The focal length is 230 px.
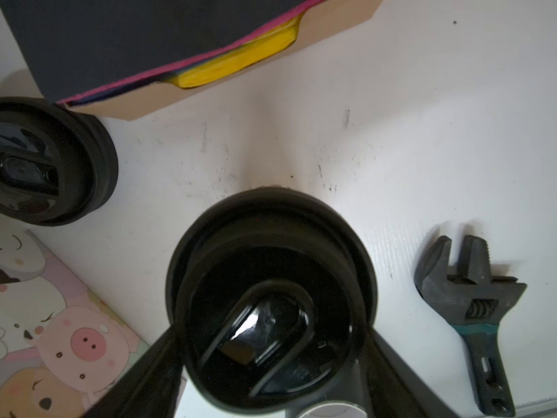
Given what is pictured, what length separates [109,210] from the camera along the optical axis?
203 millimetres

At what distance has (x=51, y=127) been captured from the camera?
0.149 meters

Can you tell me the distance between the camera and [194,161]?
0.193 m

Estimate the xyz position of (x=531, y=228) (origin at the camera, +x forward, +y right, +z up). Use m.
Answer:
(0.209, 0.216, -0.015)

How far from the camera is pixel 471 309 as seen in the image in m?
0.211

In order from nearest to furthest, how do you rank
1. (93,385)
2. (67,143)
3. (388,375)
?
(388,375), (67,143), (93,385)

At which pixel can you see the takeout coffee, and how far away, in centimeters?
[272,300], 8.4 centimeters

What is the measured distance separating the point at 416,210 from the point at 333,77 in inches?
4.88

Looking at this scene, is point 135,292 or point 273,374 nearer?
point 273,374

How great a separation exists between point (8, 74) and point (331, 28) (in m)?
0.253

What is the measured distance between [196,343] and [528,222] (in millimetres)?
274

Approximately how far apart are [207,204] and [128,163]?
0.242 feet

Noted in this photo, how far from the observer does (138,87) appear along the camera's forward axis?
132 millimetres

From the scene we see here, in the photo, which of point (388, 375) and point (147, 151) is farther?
point (147, 151)

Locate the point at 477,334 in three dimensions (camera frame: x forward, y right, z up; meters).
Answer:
(0.219, 0.178, -0.105)

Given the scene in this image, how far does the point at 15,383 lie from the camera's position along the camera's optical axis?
0.471ft

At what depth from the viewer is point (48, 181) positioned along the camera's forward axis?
160 mm

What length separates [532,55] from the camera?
0.178 m
